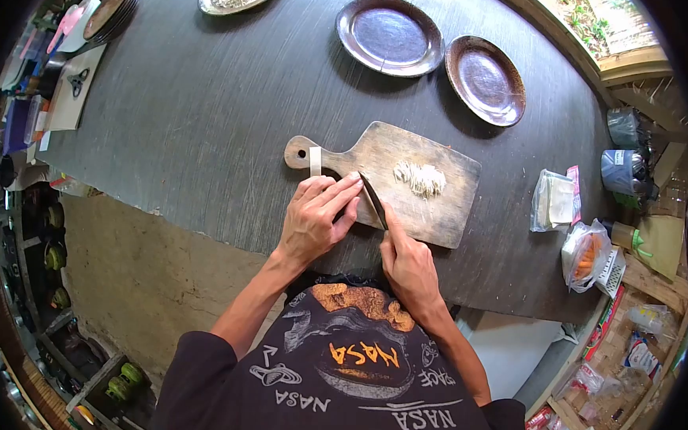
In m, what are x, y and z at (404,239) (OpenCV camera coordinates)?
(0.083, 0.034, 0.326)

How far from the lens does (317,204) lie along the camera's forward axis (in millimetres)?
314

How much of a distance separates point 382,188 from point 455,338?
10.43 inches

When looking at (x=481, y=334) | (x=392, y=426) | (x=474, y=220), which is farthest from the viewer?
(x=481, y=334)

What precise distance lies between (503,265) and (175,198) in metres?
0.653

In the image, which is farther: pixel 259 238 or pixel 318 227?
pixel 259 238

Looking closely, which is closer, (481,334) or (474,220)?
(474,220)

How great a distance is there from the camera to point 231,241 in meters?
0.373

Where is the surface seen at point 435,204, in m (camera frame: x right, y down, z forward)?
(0.149, -0.018, 0.378)

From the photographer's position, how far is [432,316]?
31.4cm

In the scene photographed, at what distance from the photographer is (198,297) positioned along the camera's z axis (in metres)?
1.341

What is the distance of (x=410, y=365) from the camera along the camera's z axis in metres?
0.221

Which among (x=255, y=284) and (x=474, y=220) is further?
(x=474, y=220)

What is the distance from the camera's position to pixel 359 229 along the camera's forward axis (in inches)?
15.22

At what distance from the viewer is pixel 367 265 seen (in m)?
0.398

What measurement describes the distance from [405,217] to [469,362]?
268 mm

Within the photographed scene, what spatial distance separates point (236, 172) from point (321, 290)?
228mm

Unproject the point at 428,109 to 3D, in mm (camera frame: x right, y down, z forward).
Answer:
(145, -181, 371)

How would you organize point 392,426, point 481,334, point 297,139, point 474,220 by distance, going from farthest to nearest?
point 481,334 → point 474,220 → point 297,139 → point 392,426

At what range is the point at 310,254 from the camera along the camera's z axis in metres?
0.334

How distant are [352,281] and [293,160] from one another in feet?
0.690

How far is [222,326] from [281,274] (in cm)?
13.5

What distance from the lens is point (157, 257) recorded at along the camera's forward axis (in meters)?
1.264
